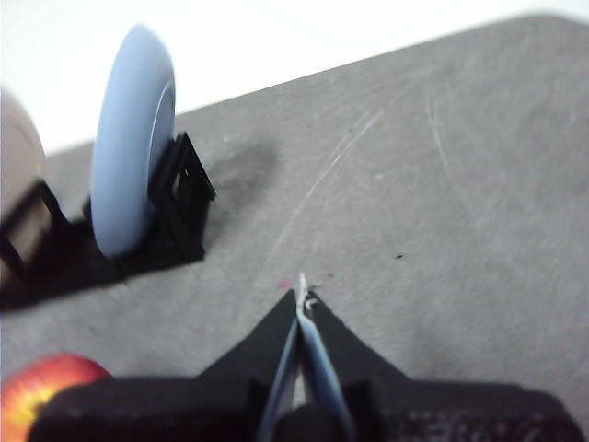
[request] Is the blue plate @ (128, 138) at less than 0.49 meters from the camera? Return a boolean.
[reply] true
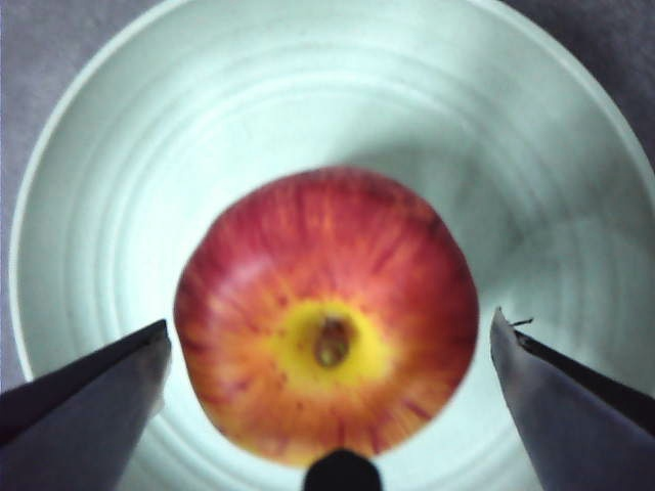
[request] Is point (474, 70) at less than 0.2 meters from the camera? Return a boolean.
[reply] true
